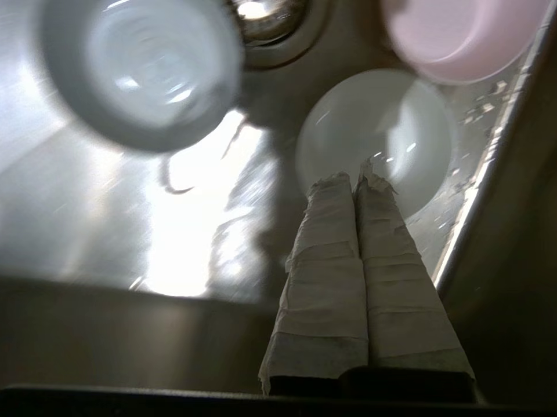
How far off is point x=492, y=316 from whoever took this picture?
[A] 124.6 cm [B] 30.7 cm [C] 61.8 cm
[B]
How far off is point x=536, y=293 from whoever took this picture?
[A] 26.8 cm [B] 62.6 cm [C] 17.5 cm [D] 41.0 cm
[A]
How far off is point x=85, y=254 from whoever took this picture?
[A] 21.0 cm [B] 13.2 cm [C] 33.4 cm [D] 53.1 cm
[C]
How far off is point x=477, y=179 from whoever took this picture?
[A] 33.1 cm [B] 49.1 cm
[A]
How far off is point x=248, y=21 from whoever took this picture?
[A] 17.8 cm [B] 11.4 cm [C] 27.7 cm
[C]
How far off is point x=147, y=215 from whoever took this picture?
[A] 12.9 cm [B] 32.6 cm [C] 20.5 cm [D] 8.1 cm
[B]
